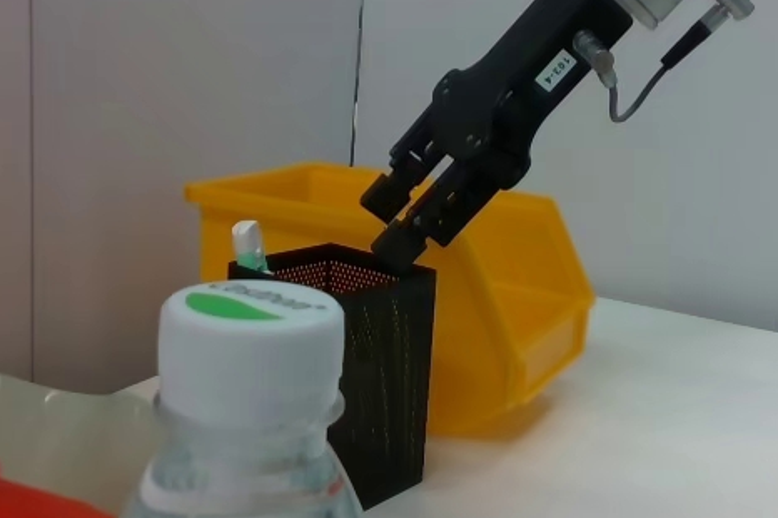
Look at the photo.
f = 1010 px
1. Would a ruler show the bottle cap as wider than 0.02m?
yes
2. Which object, the bottle cap or the pen holder, has more distance to the camera? Answer in a sentence.
The pen holder is more distant.
